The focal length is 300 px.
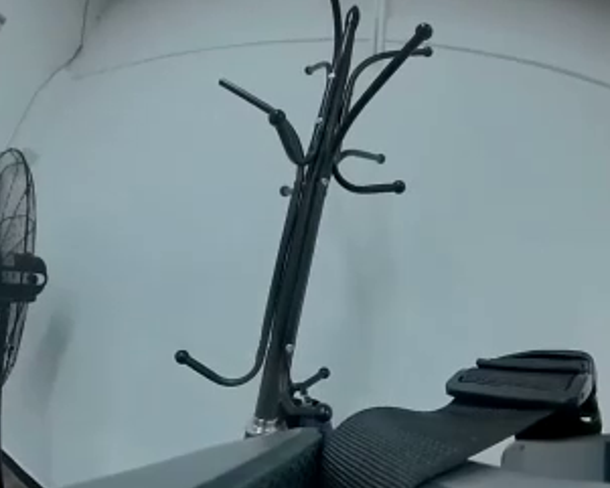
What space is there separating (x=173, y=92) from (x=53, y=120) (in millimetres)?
952

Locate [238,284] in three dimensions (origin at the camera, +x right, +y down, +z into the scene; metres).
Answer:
(-0.220, 0.131, 0.986)

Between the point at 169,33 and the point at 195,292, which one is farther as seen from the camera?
the point at 169,33

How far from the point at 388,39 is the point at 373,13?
0.181 metres

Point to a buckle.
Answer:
[534, 373]

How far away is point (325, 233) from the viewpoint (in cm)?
96.1

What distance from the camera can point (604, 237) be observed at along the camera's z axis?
0.752 meters

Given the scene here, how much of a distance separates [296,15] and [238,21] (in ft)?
0.983

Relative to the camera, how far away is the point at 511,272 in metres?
0.803

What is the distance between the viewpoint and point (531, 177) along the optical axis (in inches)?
34.01

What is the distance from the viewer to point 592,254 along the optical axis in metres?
0.751

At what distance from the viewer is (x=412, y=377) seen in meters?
0.788

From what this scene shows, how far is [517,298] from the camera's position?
30.62 inches

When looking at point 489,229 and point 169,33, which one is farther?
point 169,33

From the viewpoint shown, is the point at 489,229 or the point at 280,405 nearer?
the point at 280,405

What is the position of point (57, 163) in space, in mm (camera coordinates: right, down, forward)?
(-1339, -473, 1423)

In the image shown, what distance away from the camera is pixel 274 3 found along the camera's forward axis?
1.337 meters
